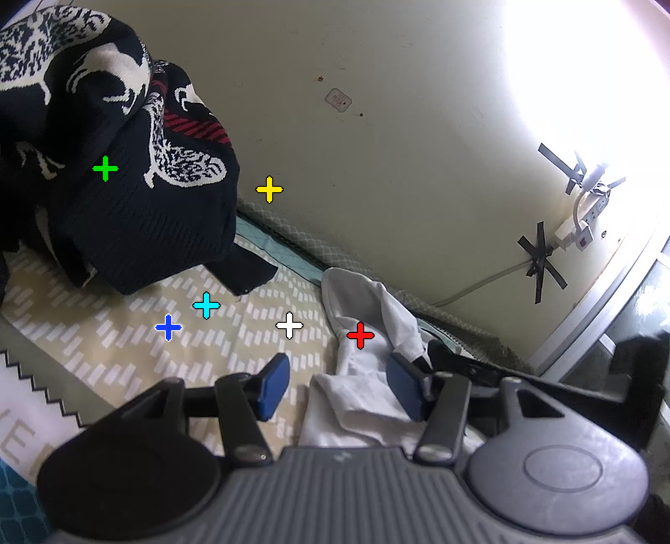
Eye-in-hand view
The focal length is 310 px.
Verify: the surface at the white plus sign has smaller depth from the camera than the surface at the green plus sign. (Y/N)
N
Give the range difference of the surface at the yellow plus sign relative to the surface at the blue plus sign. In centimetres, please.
24.8
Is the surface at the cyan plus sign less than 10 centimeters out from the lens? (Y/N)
N
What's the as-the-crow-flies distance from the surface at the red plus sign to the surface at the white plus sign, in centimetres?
6.8
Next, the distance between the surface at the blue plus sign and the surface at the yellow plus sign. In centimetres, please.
29.8
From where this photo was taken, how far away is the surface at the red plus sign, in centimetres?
29.3
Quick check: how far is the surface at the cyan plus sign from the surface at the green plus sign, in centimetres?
12.8
